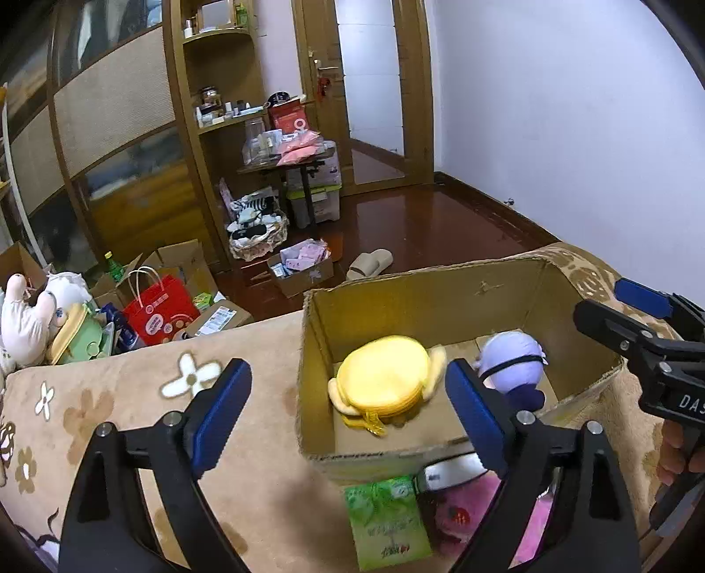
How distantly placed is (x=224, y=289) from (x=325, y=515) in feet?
3.73

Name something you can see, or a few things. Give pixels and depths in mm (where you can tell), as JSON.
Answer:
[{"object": "green packet", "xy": [388, 525]}, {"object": "tan flowered blanket", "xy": [132, 397], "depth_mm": 263}, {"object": "open cardboard box", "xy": [441, 309], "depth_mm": 254}, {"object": "yellow dog plush", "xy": [384, 379], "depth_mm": 224}]

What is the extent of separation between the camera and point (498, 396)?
7.7cm

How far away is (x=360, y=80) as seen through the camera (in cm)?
142.0

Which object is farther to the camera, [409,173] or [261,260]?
[409,173]

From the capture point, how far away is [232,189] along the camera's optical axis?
48.43 inches

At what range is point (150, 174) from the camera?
36.20 inches

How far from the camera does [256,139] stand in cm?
97.2

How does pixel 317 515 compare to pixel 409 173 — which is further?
pixel 409 173

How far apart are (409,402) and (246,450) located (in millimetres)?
165

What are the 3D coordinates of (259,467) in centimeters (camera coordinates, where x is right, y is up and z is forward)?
(-8.4, -16.9, 20.5)

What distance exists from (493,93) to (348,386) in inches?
66.82

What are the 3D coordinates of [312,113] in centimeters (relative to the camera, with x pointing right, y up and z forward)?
(-22.2, 107.3, 141.7)

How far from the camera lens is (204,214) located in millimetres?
1060

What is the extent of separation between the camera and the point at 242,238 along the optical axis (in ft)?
3.53

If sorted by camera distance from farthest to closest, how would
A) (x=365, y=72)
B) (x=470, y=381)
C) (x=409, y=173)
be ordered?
1. (x=409, y=173)
2. (x=365, y=72)
3. (x=470, y=381)

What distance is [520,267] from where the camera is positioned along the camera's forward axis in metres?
0.23

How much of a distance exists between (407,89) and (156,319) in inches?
76.56
